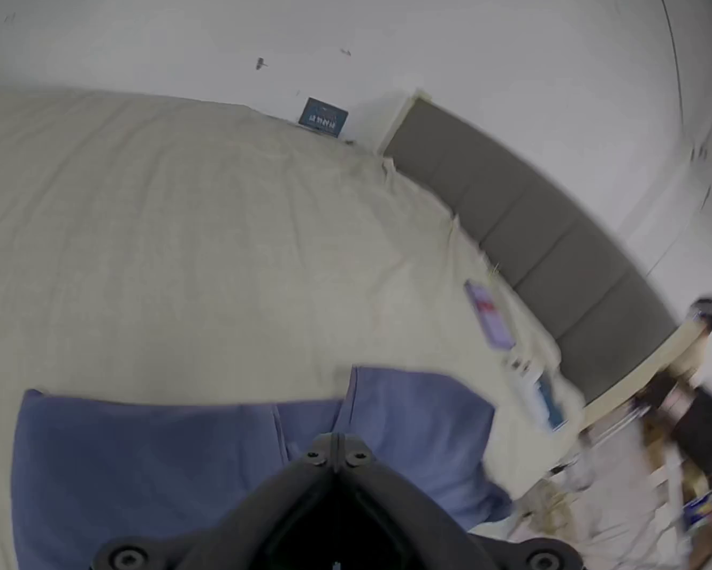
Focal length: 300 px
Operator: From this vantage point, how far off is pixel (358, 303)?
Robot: 41.2 cm
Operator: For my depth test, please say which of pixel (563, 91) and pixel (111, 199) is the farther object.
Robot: Pixel (563, 91)
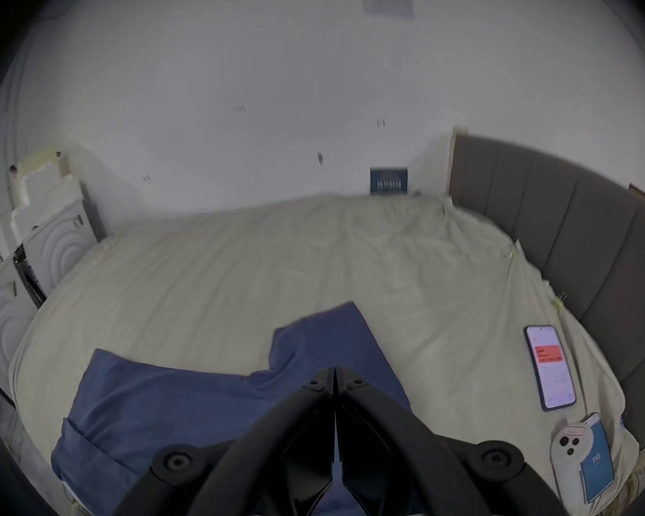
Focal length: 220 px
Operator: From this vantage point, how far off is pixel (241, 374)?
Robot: 30.4 cm
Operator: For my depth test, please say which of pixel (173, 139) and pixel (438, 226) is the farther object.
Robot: Pixel (173, 139)
